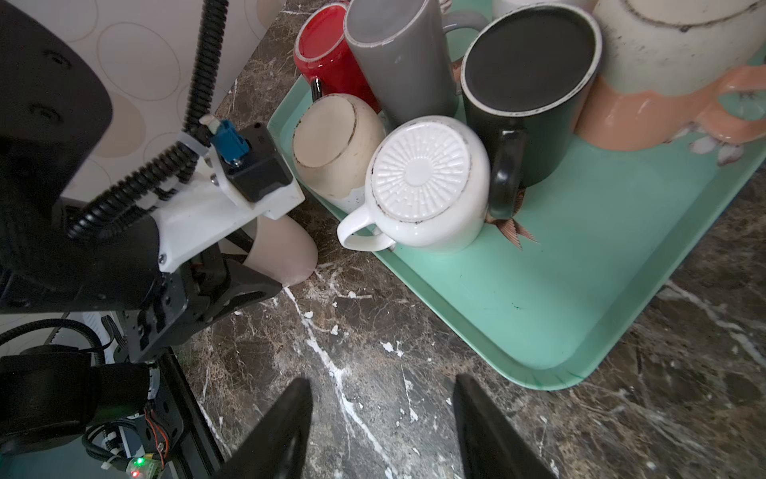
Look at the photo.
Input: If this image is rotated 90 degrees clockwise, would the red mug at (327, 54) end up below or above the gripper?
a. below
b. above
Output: b
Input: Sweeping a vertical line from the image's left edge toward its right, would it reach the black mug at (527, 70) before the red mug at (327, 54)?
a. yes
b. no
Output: b
